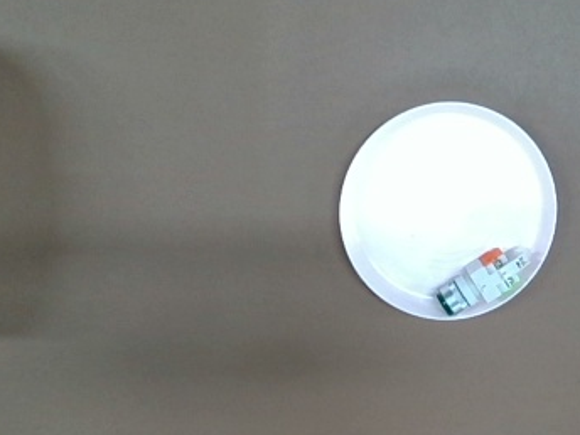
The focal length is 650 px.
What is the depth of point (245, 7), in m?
0.528
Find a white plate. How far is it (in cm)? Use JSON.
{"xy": [447, 184], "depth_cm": 56.2}
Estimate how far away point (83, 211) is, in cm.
56.8
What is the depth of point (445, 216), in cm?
56.9
